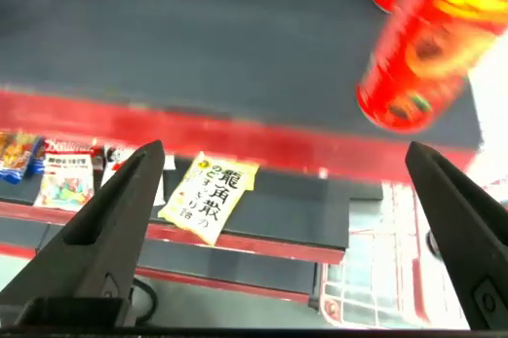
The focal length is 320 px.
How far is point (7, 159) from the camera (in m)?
0.659
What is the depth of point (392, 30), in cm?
20.2
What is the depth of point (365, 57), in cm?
28.9
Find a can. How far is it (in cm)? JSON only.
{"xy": [448, 21], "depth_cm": 16.9}
